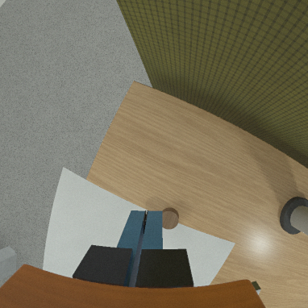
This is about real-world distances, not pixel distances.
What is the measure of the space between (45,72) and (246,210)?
64.88 inches

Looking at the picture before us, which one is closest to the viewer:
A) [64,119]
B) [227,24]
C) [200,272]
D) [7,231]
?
[227,24]

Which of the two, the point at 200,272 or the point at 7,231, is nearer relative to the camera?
the point at 200,272

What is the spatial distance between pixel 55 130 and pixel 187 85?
1.091 meters

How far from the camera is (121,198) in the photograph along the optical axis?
14.49 inches

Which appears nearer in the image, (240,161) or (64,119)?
(240,161)

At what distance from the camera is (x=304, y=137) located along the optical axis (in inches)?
11.78

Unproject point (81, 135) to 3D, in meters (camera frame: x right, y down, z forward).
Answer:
(-0.488, -0.121, 1.100)

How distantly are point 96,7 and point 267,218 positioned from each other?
191.1 centimetres

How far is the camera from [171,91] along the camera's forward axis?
50.3cm

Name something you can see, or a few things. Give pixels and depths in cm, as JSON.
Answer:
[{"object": "cylinder", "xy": [170, 217], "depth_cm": 32.2}]

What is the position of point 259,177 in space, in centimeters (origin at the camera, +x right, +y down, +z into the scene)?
(22.6, 5.1, 32.4)

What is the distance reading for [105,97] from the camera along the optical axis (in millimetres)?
1085

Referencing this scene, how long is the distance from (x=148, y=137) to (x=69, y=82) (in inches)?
44.05

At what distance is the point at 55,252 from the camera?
39.2 centimetres

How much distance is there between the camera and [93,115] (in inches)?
42.99

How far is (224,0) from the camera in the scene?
0.417ft

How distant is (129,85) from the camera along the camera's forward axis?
3.494ft
